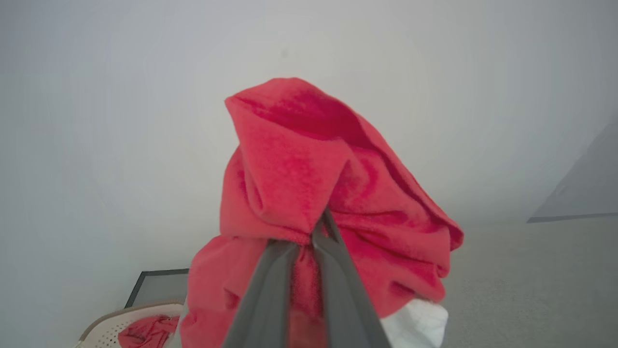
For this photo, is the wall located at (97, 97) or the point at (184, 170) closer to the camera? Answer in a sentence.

The wall located at (97, 97) and the point at (184, 170) differ in depth, and the closer of them is the wall located at (97, 97).

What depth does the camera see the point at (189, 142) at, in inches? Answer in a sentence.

Along the camera's viewing axis, the point at (189, 142) is 19.5 inches out.

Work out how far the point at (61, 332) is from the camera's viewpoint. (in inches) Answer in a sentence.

The point at (61, 332) lies at roughly 20.8 inches from the camera.

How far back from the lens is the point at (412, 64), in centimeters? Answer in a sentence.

The range from the camera to the point at (412, 64) is 40.0 centimeters.

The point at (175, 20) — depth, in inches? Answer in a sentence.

The point at (175, 20) lies at roughly 14.1 inches from the camera.

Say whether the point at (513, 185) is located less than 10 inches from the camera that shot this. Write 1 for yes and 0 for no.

0

